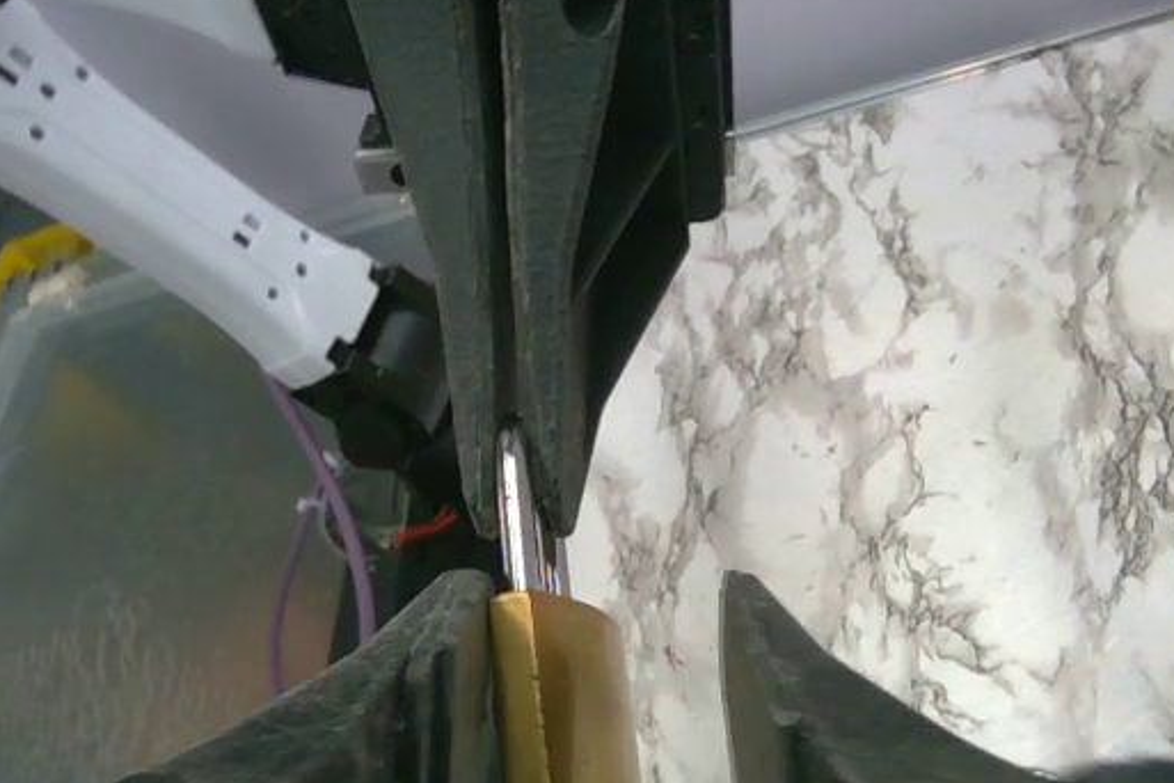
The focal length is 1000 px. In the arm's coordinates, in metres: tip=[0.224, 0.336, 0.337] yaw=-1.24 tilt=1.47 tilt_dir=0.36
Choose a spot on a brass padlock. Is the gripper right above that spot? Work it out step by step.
Brass padlock: pixel (559, 642)
Going straight down, the gripper lands at: (608, 594)
Offset right in the picture ~ -0.005 m
Offset up in the picture ~ -0.011 m
Picture right, in the arm's axes = (cos(yaw), sin(yaw)) = (cos(-1.24), sin(-1.24)) = (0.325, -0.946)
Picture up, in the arm's axes = (-sin(yaw), cos(yaw)) = (0.946, 0.325)
Move = offset right * picture right + offset up * picture up = -0.005 * (0.325, -0.946) + (-0.011) * (0.946, 0.325) = (-0.012, 0.001) m
New position = tip + move = (0.224, 0.336) + (-0.012, 0.001) = (0.212, 0.337) m
Length of the move = sqrt((-0.012)**2 + 0.001**2) = 0.012 m
Lined up (within 0.02 m)? 0.012 < 0.02, so yes
